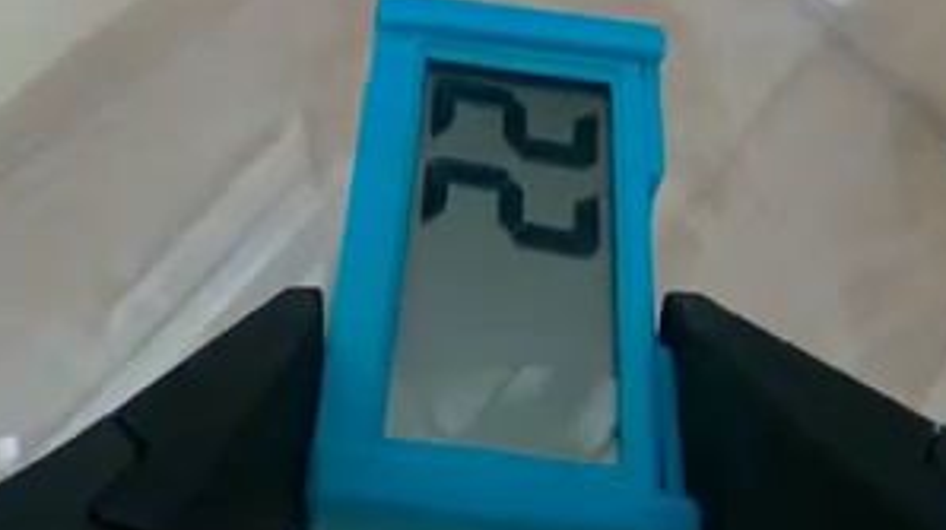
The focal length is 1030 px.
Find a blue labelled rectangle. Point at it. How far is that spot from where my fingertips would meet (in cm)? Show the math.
Where the fingertips would meet: pixel (485, 335), depth ≈ 11.0 cm
Blue labelled rectangle: pixel (515, 280), depth ≈ 10.1 cm
Forward = object depth − fingertip depth = 10.1 − 11.0 = -0.9 cm
Right of the fingertips ≈ 0.2 cm
Down from the fingertips ≈ -0.7 cm
Total distance = √(forward² + right² + down²) = √((-0.9)² + 0.2² + (-0.7)²) = 1.2 cm
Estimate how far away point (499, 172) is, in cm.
10.9
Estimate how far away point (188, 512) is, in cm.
6.3
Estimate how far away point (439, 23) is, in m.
0.12
